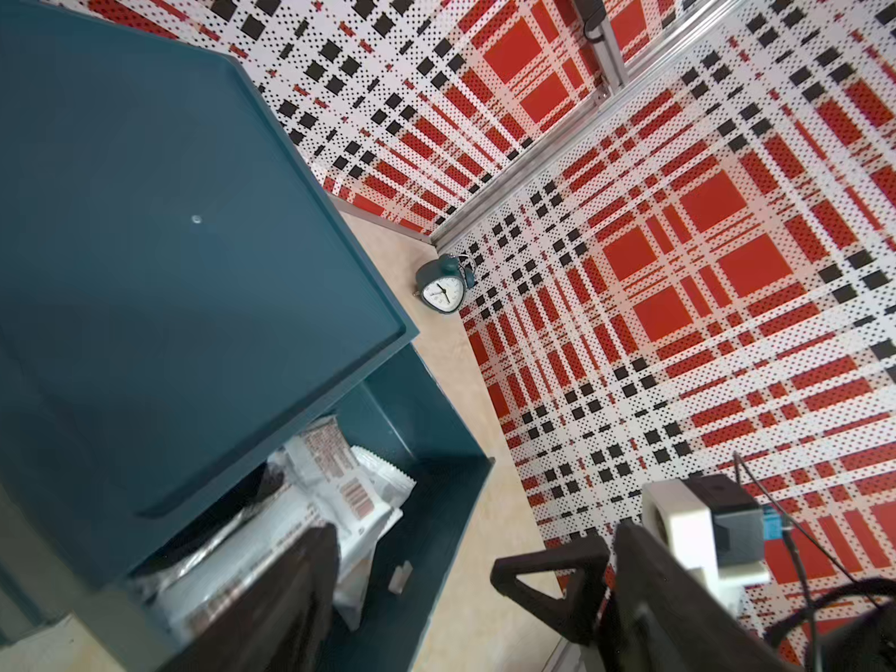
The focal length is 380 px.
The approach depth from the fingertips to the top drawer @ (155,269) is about 8.2 centimeters.
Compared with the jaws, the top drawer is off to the left.
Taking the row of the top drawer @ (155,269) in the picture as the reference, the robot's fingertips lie below it.
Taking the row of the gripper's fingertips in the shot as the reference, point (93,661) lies below it.
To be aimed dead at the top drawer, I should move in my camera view up.
